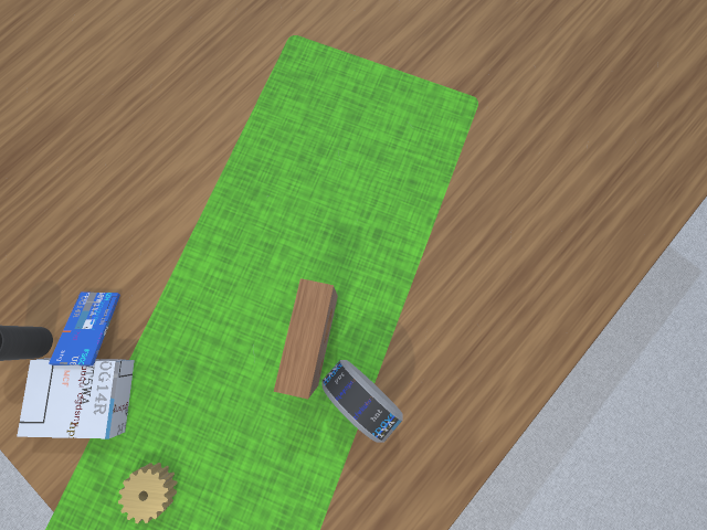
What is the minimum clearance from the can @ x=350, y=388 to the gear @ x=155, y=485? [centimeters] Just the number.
19.0

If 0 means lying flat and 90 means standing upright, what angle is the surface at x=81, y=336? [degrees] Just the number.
21

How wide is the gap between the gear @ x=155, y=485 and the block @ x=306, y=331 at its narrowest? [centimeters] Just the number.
15.7

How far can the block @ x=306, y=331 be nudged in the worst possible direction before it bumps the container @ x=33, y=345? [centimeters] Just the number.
27.9

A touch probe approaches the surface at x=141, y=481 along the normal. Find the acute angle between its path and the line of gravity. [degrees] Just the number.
0

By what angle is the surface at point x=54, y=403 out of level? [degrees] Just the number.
0

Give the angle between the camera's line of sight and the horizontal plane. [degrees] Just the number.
79

